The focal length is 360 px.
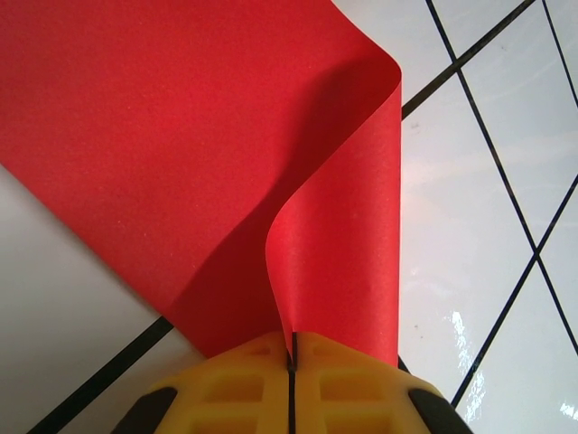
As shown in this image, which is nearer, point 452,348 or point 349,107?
point 349,107

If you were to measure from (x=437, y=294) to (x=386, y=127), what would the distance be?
6.6 centimetres

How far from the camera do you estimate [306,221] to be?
9.7 centimetres

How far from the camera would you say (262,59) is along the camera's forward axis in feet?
0.31

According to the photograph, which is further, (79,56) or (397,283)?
(397,283)

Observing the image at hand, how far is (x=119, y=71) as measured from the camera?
0.248ft

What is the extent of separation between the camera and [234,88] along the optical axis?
0.294 feet

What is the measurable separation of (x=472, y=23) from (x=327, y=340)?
151 millimetres

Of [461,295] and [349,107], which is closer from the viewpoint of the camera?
[349,107]

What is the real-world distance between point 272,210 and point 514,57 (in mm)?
159

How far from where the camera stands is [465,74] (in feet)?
0.49

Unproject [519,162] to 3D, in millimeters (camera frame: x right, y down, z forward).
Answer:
(111, -27, 169)

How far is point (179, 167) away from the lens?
0.267 feet

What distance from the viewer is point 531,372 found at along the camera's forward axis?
0.17 meters

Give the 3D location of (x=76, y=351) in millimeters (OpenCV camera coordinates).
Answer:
(-42, 26, 71)

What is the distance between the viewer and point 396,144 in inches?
4.28

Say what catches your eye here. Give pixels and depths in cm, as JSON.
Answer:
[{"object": "paper", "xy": [181, 135], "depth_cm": 8.2}]
